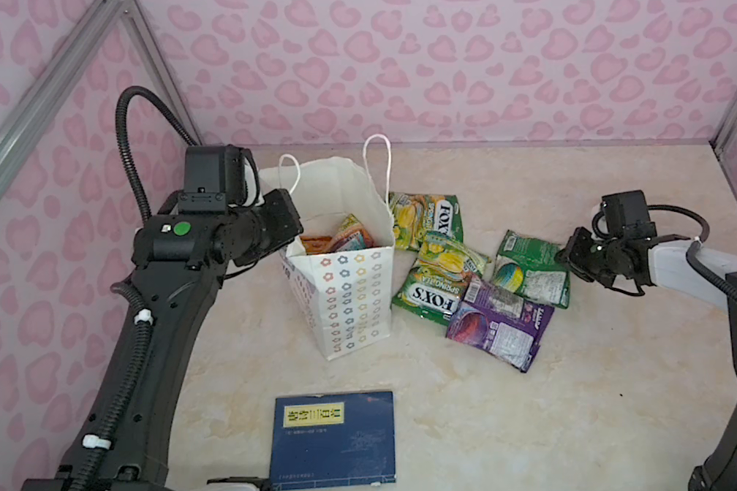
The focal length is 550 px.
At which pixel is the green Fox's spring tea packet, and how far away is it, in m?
(432, 289), 0.973 m
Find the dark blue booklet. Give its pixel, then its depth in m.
(345, 429), 0.834 m
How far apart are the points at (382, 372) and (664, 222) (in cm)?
63.1
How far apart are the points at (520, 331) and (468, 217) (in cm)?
26.9
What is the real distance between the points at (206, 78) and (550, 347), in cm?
85.0
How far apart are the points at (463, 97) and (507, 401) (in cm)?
61.4
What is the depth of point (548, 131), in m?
1.250
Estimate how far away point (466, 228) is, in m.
1.088
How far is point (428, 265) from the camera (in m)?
0.996
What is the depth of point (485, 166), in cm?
120.5
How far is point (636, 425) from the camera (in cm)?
85.1
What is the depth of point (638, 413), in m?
0.860
